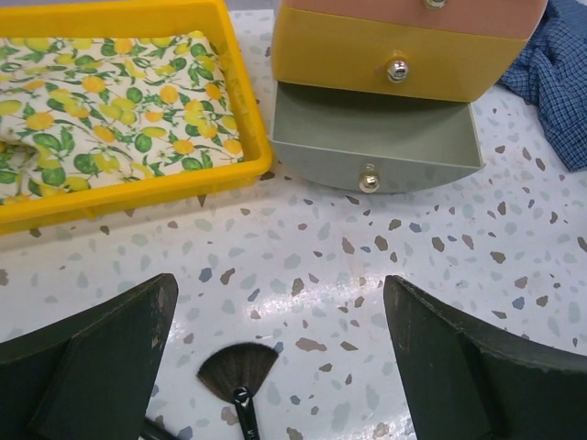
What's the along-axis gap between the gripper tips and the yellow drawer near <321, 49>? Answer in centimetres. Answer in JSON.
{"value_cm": 24.4}
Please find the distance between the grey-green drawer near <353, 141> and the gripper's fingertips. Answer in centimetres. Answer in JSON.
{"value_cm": 32.0}
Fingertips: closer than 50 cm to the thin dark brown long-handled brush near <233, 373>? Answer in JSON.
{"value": true}
